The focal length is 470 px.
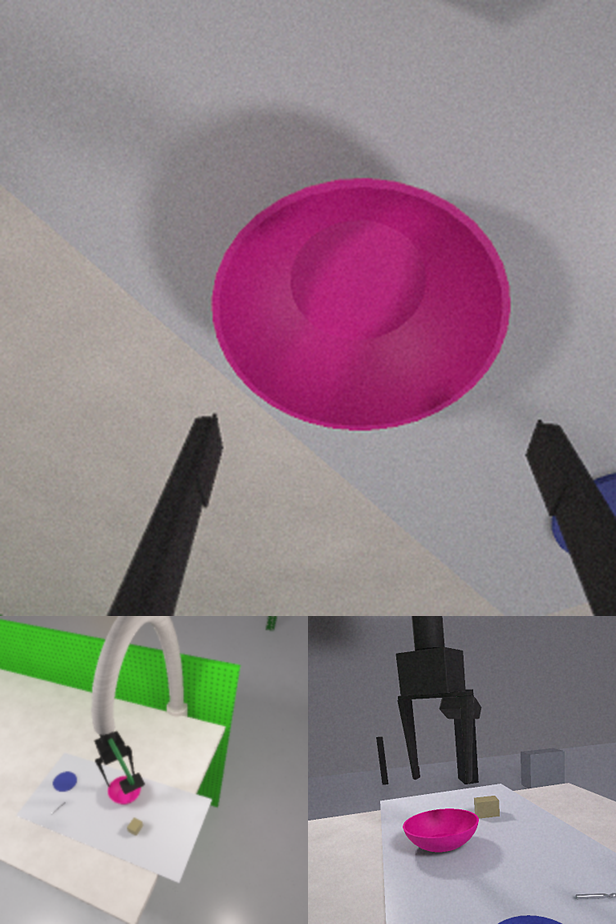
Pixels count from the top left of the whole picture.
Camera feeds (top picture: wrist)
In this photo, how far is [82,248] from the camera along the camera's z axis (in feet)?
0.73

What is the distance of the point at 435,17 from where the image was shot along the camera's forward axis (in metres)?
0.16

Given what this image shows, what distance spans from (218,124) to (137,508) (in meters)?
0.27

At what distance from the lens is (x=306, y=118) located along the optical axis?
0.18 meters

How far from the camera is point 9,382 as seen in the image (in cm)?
27.5

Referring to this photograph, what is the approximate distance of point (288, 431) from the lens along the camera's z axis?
278mm

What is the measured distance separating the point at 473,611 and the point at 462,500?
14.3 cm

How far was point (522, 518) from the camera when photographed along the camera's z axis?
301 mm

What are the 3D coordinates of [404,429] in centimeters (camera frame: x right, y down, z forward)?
(5.6, 7.0, 26.7)

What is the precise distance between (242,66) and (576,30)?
12.0 cm

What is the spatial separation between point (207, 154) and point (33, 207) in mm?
86

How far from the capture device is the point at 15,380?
0.27 metres

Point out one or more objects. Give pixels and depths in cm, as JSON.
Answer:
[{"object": "bowl", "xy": [360, 304], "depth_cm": 22.1}]

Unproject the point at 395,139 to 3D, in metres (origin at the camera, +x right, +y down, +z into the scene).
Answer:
(0.035, -0.067, 0.185)

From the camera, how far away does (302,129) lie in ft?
0.61
